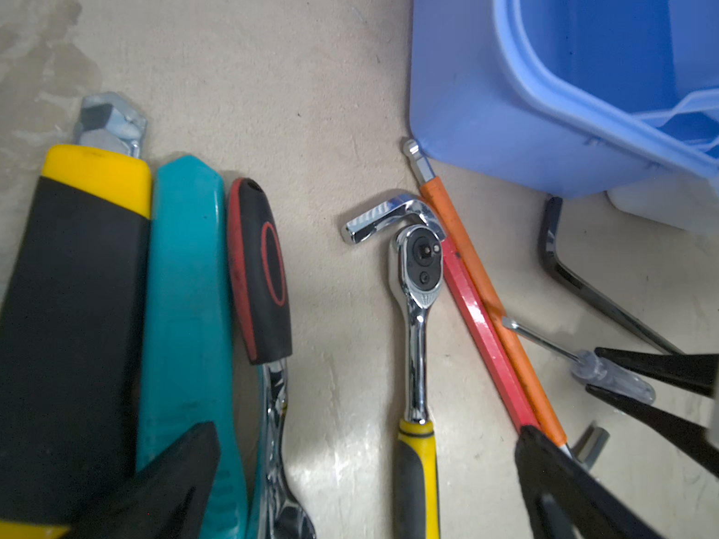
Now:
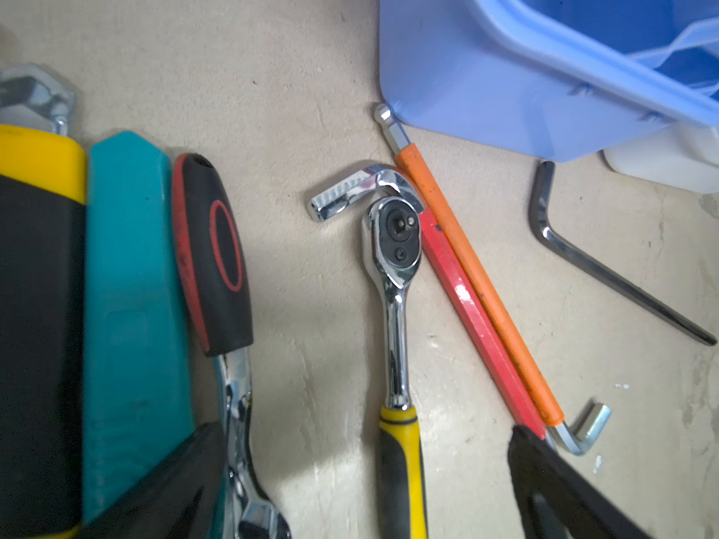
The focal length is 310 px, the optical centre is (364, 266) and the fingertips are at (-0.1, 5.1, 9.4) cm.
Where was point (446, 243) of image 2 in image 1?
[464, 269]
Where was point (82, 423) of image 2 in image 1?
[138, 420]
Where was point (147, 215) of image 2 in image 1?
[204, 232]
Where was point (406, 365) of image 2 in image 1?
[425, 381]
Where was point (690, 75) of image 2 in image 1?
[688, 131]
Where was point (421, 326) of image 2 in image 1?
[438, 345]
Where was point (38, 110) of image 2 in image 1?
[115, 134]
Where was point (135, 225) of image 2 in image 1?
[194, 241]
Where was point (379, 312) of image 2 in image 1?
[401, 330]
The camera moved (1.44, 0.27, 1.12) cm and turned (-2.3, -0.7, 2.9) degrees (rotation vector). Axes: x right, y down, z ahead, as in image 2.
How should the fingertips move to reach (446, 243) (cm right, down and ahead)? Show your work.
Match in image 1: (464, 269)
Lens distortion: small
Corrected for the turn = (464, 269) rotated by (2.3, 0.7, -2.9) degrees = (468, 251)
Parallax in x = 468 - 446 = 22 px
Pixels from centre = 468 - 364 = 104 px
Depth = (focal length × move right - pixels from centre × move ahead) / parallax = (310 × 1.44 - 104 × 1.12) / 22 = (446.4 - 116.48) / 22 = 329.92 / 22 = 15.0 cm
Right of the camera = (x - centre x) × depth / focal length = (446 - 364) × 15.0 / 310 = 4.0 cm
Down from the camera = (y - centre y) × depth / focal length = (243 - 266) × 15.0 / 310 = -1.1 cm
Offset = (right, down, depth) - fingertips = (4.0, -1.1, 15.0) - (-0.1, 5.1, 9.4) = (4.1, -6.2, 5.6) cm
Between the fingers? no
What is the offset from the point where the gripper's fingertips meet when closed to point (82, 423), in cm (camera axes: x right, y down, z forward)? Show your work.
Match in image 1: (138, 420)
Lens distortion: small
Corrected for the turn = (138, 420) rotated by (2.3, 0.7, -2.9) degrees = (156, 414)
Parallax in x = 156 - 82 = 74 px
Pixels from centre = 156 - 364 = -208 px
Depth = (focal length × move right - pixels from centre × move ahead) / parallax = (310 × 1.44 - (-208) × 1.12) / 74 = (446.4 - (-232.96)) / 74 = 679.36 / 74 = 9.2 cm
Right of the camera ≈ -8.4 cm
Down from the camera ≈ 4.4 cm
Offset = (right, down, depth) - fingertips = (-8.4, 4.4, 9.2) - (-0.1, 5.1, 9.4) = (-8.3, -0.7, -0.2) cm
Between the fingers? no
